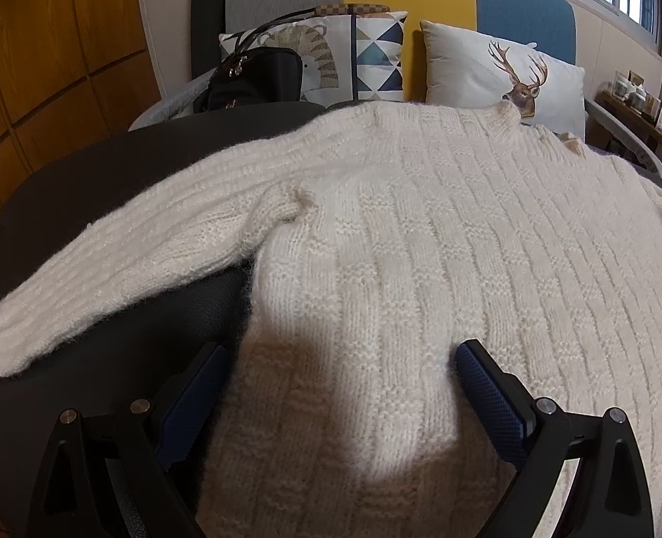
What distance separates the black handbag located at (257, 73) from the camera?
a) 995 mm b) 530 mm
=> b
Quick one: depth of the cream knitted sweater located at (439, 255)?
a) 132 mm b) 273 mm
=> a
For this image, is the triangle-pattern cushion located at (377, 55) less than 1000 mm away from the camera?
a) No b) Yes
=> b
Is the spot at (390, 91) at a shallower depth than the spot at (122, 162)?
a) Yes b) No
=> b
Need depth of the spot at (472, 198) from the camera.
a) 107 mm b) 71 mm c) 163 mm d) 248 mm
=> c
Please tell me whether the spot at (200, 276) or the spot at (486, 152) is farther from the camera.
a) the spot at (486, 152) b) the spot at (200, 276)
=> a
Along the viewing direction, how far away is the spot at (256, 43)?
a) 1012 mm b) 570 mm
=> b
